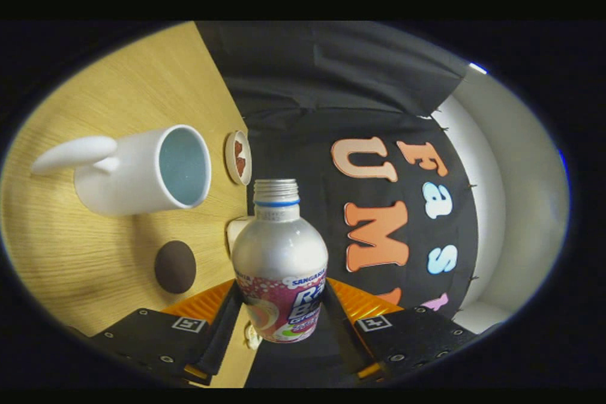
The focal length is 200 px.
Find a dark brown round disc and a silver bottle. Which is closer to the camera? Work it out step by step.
Dark brown round disc: at (175, 266), depth ≈ 28.6 cm
Silver bottle: at (280, 262), depth ≈ 10.4 cm
Comparison: 10.4 < 28.6
Closer: silver bottle
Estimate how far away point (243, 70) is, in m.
0.549
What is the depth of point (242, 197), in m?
0.721
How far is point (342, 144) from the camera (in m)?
0.815
